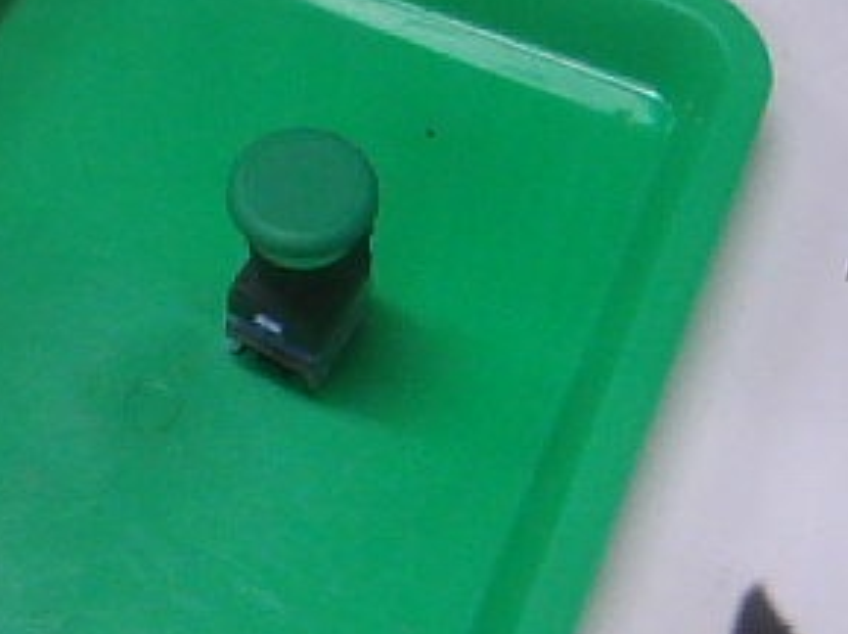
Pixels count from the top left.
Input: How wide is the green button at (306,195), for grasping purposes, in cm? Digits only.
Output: 3.6
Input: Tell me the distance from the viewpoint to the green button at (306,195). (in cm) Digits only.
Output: 35.1
